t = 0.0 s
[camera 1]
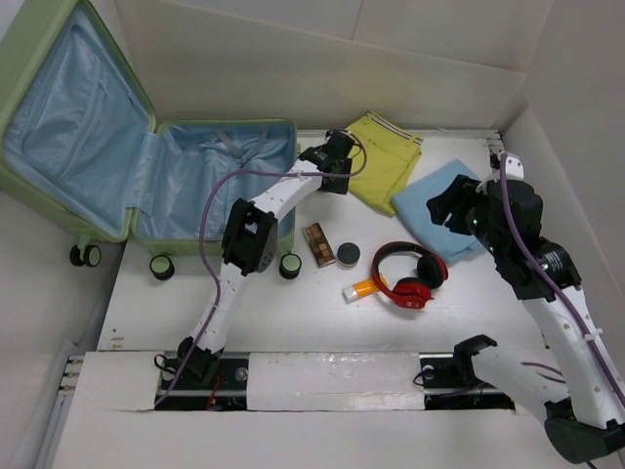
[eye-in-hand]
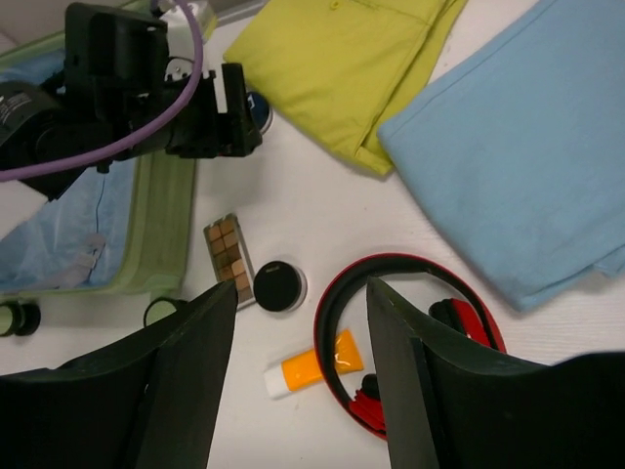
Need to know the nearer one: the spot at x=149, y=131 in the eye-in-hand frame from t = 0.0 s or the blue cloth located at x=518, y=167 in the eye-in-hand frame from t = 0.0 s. The spot at x=149, y=131 in the eye-in-hand frame from t = 0.0 s
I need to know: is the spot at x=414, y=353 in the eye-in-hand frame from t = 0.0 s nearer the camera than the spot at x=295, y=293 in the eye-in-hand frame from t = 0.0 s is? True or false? True
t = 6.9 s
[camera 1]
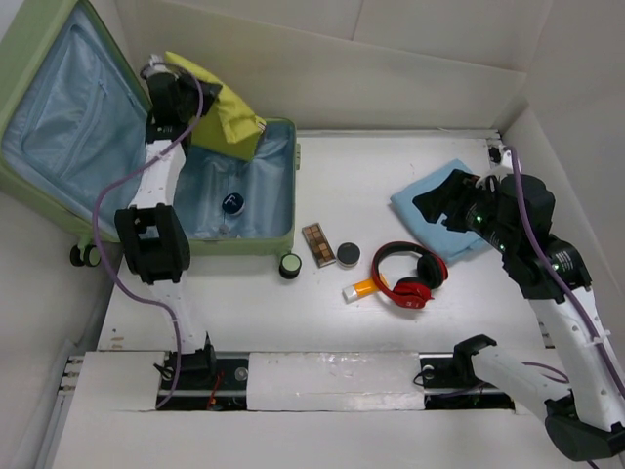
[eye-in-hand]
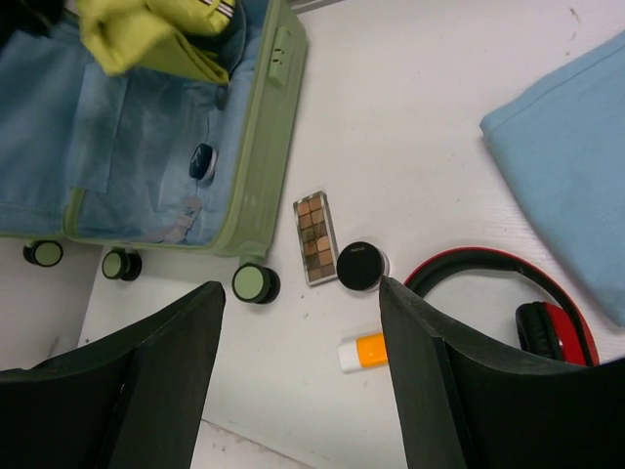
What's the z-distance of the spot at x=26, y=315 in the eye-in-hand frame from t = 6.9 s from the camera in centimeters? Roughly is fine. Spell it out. Seventy-eight centimetres
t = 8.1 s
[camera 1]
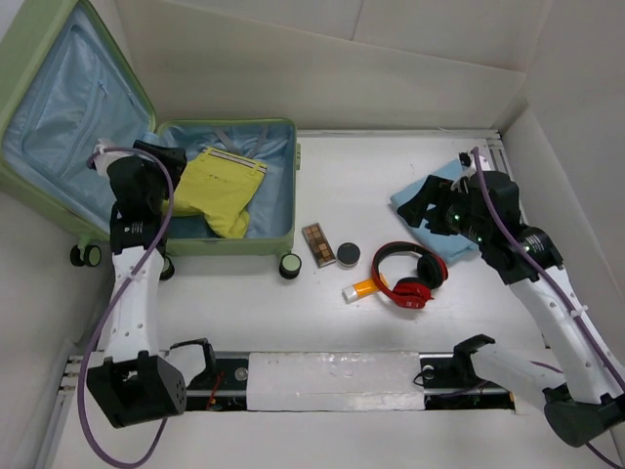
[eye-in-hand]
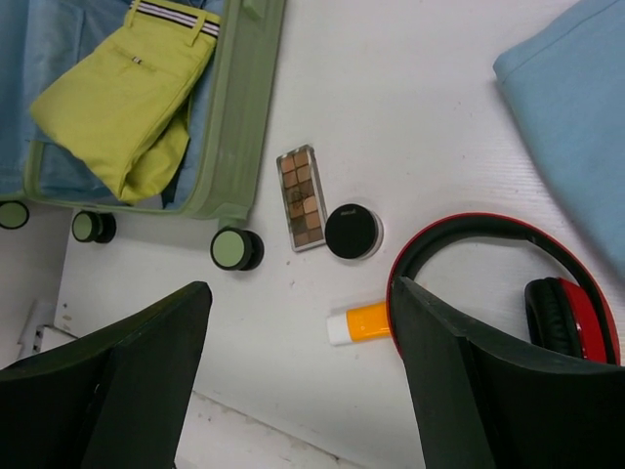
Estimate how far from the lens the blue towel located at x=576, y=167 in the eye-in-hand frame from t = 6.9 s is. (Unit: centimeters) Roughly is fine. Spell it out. Thirty-eight centimetres
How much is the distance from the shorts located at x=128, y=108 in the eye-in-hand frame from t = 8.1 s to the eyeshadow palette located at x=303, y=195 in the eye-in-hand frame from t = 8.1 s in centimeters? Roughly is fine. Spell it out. Twenty-nine centimetres
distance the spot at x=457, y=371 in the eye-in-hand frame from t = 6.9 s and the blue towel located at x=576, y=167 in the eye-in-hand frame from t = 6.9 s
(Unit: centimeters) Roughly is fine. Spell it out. Forty centimetres
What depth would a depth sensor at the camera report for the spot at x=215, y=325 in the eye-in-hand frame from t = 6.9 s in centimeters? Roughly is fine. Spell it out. Fourteen centimetres
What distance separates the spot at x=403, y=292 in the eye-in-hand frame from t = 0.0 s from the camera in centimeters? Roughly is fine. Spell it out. Forty-three centimetres
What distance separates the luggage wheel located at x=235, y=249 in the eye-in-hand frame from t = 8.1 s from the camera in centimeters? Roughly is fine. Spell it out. Forty-eight centimetres
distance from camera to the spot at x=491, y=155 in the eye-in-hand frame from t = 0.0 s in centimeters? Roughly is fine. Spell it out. Thirty-nine centimetres
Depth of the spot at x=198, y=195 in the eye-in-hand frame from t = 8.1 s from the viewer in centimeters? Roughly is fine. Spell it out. Forty-two centimetres
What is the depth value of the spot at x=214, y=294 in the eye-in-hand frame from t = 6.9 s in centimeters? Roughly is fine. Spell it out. Fourteen centimetres
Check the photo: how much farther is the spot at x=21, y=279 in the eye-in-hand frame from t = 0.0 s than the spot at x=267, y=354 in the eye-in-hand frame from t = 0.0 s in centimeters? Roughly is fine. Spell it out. Seventeen centimetres
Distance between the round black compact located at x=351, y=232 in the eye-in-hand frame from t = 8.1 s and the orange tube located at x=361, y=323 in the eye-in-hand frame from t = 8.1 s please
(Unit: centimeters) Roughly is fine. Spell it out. Ten centimetres
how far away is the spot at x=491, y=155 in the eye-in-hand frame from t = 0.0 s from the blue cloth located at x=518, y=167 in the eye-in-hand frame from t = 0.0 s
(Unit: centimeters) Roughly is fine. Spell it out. Three centimetres
